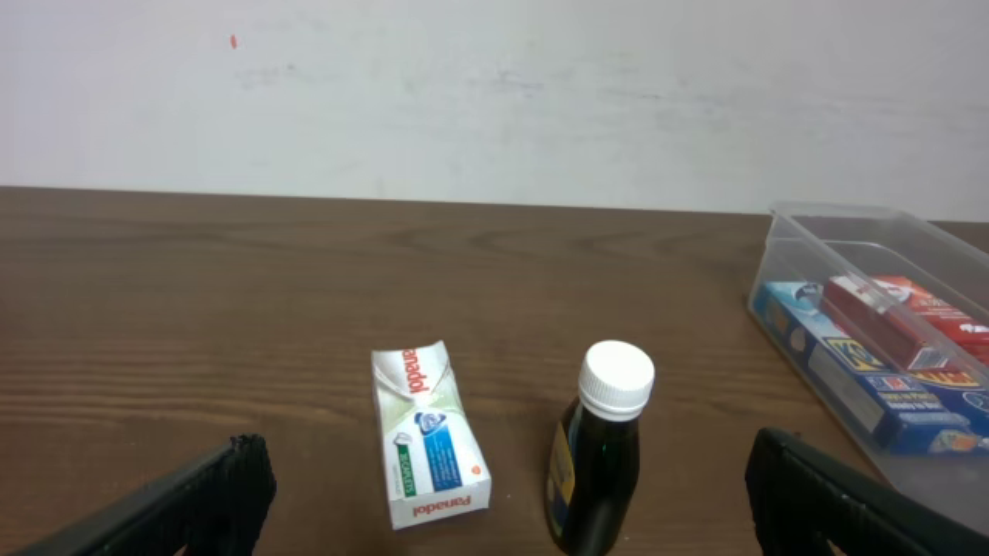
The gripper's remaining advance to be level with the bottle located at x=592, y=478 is 0.089 metres.
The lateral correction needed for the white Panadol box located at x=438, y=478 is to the left.
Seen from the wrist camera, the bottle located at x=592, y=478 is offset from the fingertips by 0.042 metres to the right.
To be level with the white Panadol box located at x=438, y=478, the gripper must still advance 0.108 metres.
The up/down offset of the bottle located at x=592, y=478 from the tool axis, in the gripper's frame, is 0.104 metres down.
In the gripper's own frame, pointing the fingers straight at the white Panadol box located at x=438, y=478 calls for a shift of 0.029 metres to the left and 0.125 metres down.
